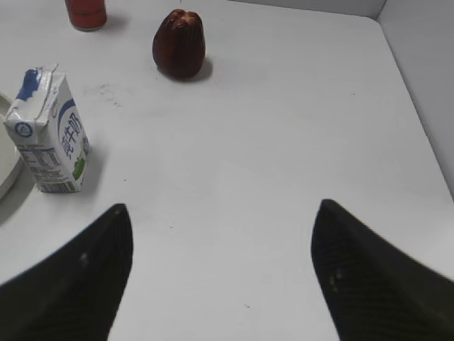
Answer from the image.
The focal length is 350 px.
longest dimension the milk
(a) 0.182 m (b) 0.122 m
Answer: (b)
